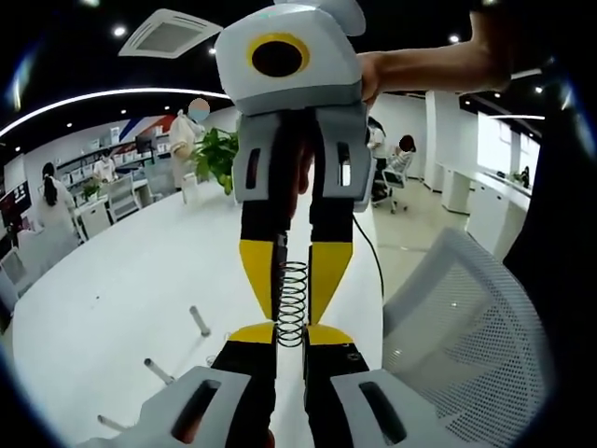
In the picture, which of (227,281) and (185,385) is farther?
(227,281)

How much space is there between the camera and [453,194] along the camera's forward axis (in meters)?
2.49

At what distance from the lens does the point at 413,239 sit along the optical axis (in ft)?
6.44

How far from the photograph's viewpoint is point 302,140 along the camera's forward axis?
12.0 centimetres

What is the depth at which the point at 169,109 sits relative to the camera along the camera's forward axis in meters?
4.34

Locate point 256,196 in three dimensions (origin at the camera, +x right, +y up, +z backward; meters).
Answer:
(-0.021, 0.020, -0.107)

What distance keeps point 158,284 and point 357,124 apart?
1.494ft

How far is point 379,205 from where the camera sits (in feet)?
9.67

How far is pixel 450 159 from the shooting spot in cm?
318.0

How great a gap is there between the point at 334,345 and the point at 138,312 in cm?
38.7

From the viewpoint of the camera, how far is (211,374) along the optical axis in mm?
51

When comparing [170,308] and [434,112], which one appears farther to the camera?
[434,112]

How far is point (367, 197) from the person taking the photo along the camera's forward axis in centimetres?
9.7

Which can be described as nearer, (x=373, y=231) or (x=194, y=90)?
(x=373, y=231)

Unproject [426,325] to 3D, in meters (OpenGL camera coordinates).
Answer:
(0.188, -0.131, -0.209)

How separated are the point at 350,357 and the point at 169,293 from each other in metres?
0.39

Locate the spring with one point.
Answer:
(292, 303)

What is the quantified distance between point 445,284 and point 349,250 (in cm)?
21.2
